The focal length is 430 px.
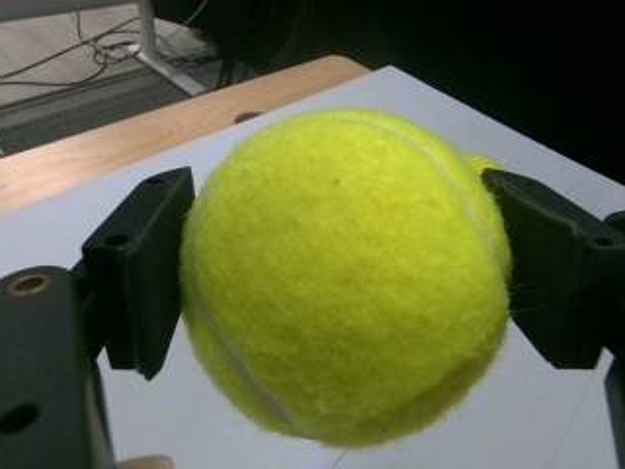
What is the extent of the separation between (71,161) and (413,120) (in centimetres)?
38.9

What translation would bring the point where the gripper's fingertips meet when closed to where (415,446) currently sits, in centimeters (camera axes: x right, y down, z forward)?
(5.7, 13.0, 14.2)

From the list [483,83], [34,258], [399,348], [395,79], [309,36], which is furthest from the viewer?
[309,36]

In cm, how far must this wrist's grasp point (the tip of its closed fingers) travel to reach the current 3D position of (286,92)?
50.8

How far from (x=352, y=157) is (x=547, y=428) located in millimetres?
279

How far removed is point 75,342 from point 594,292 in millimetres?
89

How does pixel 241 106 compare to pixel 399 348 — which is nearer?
pixel 399 348

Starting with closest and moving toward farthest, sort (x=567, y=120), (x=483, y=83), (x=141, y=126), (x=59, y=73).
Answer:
(x=141, y=126), (x=567, y=120), (x=483, y=83), (x=59, y=73)

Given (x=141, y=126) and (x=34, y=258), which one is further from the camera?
(x=141, y=126)

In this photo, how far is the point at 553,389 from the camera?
0.292 metres

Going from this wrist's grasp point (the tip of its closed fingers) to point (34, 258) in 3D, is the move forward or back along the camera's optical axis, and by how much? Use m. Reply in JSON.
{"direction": "forward", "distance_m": 0.195}

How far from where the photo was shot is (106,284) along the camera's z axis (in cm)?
7.7

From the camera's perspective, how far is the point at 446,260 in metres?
0.074

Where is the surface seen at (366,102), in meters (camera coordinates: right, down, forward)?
(0.069, -0.169, 0.543)

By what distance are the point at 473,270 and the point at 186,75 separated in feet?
6.754

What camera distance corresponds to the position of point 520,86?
1000 millimetres

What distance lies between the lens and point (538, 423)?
273 mm

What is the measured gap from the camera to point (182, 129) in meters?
0.482

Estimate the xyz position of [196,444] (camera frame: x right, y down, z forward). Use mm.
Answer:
(-64, 116, 233)

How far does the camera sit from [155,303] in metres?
0.083

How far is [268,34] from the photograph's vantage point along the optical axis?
178.2 centimetres

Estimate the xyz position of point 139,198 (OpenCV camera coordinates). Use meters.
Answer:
(-0.038, -0.008, 0.093)

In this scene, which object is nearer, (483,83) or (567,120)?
(567,120)

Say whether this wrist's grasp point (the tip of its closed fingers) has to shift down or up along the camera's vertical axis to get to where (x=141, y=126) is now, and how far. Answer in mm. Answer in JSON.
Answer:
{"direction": "up", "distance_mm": 118}

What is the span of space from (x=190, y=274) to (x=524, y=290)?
0.072m

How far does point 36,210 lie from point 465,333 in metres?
0.363

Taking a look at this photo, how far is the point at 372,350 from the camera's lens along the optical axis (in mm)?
71
